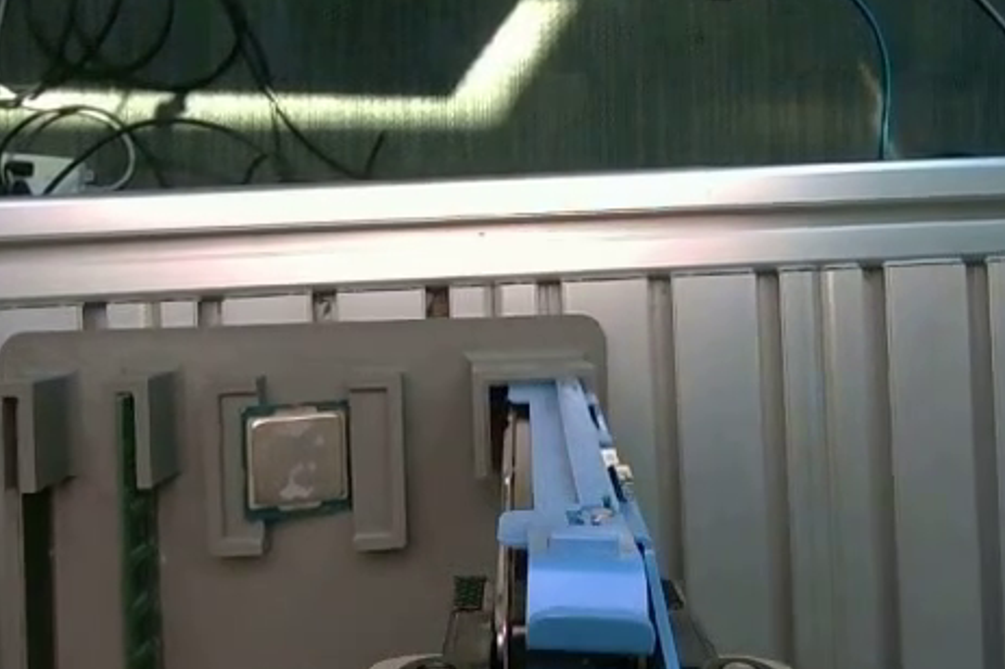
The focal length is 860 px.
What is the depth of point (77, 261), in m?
0.298
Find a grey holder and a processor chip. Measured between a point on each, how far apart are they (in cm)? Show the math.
Grey holder: pixel (268, 368), depth ≈ 28.7 cm
Processor chip: pixel (294, 459), depth ≈ 27.9 cm
Gap in the image plane ≈ 3.1 cm
Depth gap = 28.7 − 27.9 = 0.8 cm
Distance = √(gap in the image plane² + depth gap²) = √(3.1² + 0.8²) = 3.2 cm
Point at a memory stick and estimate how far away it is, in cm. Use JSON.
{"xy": [142, 572], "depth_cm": 27.9}
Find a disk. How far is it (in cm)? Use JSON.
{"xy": [561, 455], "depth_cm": 17.9}
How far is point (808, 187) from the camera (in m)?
0.313
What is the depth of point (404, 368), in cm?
27.6
